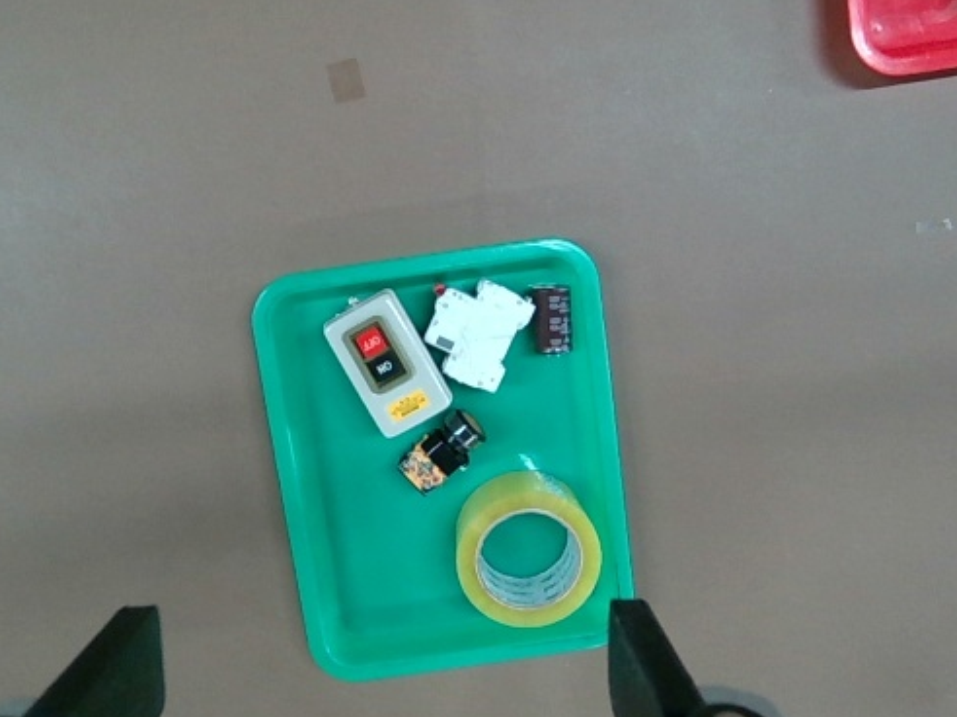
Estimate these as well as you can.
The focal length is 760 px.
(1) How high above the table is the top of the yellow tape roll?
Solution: 5.0 centimeters
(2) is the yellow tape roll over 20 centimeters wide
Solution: No
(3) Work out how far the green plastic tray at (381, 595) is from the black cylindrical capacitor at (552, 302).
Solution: 28.1 centimeters
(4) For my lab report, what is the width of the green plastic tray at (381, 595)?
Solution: 26.4 centimeters
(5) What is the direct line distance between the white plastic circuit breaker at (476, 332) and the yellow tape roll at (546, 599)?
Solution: 21.7 centimeters
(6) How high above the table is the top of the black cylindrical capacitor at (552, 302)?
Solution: 2.4 centimeters
